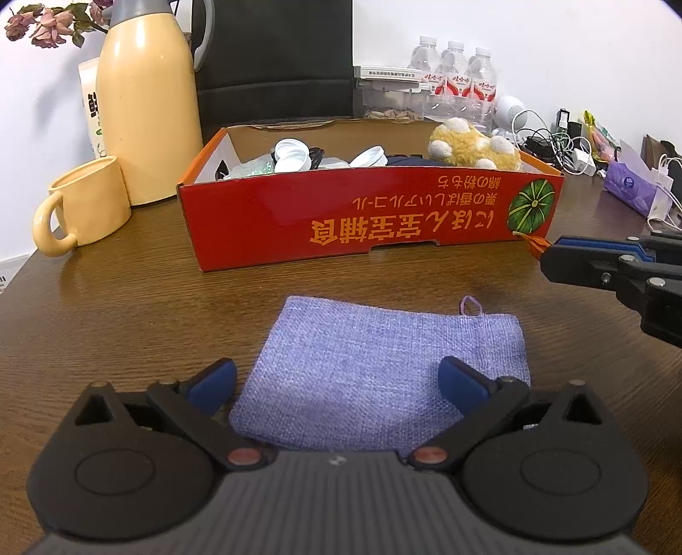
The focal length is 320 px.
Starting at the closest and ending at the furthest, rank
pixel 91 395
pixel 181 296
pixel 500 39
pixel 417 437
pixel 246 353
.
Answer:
pixel 91 395, pixel 417 437, pixel 246 353, pixel 181 296, pixel 500 39

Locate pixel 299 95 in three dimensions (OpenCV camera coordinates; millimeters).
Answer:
(-62, -296, 432)

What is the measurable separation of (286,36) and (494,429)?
52.7cm

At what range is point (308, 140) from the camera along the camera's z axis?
0.39 m

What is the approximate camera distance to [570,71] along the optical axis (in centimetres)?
51.1

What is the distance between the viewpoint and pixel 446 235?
24.9 centimetres

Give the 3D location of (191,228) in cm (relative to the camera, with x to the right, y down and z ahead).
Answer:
(-10.2, -4.0, 20.3)

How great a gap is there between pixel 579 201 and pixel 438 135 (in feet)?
1.01

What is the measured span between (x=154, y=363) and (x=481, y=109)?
682mm

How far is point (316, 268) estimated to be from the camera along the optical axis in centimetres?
23.3

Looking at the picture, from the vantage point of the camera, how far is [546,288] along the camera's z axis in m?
0.21

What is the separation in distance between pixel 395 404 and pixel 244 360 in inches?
3.28

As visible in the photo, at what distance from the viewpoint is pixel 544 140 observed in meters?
0.56

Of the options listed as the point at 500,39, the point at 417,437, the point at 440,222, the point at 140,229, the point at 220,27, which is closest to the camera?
the point at 417,437

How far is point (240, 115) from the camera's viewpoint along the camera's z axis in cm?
43.7

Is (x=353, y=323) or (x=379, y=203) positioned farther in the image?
(x=379, y=203)

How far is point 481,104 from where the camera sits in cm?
52.6

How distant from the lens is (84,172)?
285mm

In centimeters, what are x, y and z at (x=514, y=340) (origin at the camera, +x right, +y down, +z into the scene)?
(10.1, 3.1, 16.1)

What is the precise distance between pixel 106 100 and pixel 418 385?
43.0cm

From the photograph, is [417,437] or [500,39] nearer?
[417,437]

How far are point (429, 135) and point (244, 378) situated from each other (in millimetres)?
409

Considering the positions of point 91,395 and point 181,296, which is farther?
point 181,296
